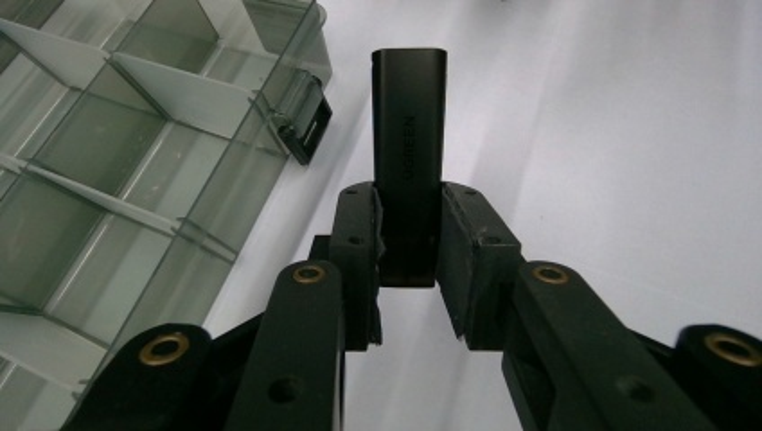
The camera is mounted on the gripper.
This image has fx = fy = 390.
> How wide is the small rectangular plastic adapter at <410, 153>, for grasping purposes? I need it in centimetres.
The small rectangular plastic adapter at <410, 153>: about 1.5 cm.
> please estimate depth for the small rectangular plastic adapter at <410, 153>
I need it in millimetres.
Looks like 89 mm.
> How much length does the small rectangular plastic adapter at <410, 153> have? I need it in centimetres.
Best guess, 5.5 cm.
